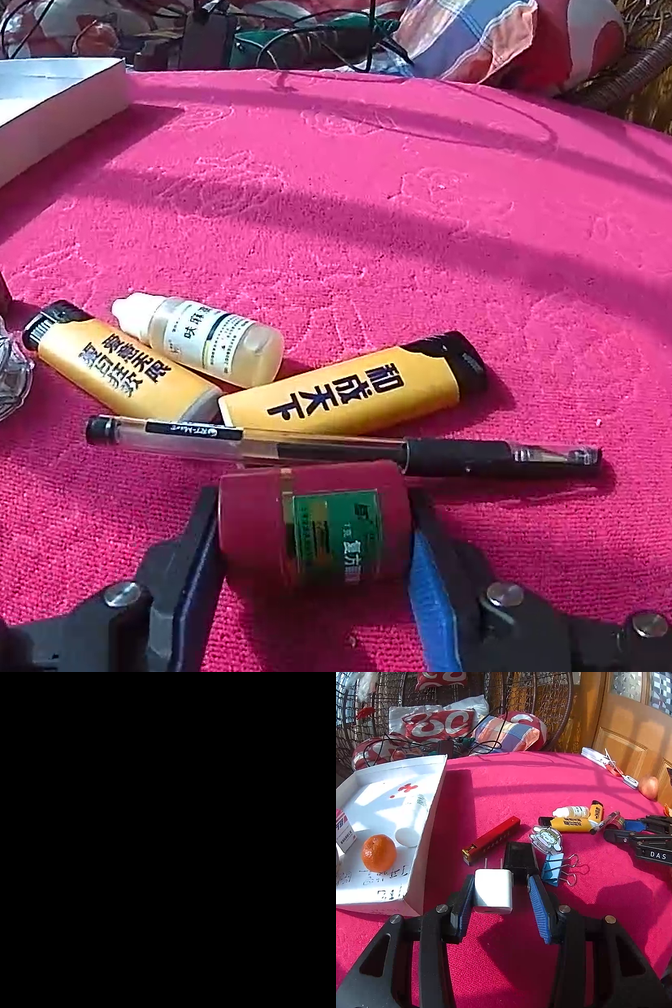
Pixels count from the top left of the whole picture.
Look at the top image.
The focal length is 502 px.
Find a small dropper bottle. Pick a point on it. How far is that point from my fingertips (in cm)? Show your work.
Where the fingertips would meet: at (317, 505), depth ~ 12.9 cm
Small dropper bottle: at (205, 340), depth ~ 14.5 cm
Forward = object depth - fingertip depth = 14.5 - 12.9 = 1.6 cm
Right of the fingertips ~ -3.3 cm
Down from the fingertips ~ -4.5 cm
Straight-line distance = sqrt(forward**2 + right**2 + down**2) = sqrt(1.6**2 + (-3.3)**2 + (-4.5)**2) = 5.8 cm
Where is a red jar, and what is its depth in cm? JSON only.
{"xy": [315, 526], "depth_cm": 10.1}
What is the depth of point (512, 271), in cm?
19.4
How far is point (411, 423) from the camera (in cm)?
14.6
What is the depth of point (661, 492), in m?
0.127
